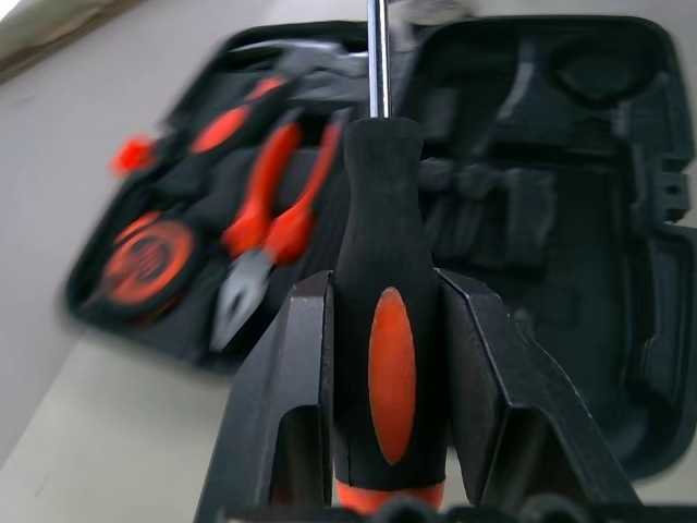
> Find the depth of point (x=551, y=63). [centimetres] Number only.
23.3
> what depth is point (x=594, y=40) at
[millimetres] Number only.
237
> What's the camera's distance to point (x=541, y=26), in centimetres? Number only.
24.4
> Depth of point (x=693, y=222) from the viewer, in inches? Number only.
7.5
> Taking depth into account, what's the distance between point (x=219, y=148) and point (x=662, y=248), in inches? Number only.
9.0
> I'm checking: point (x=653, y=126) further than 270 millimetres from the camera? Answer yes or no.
No.
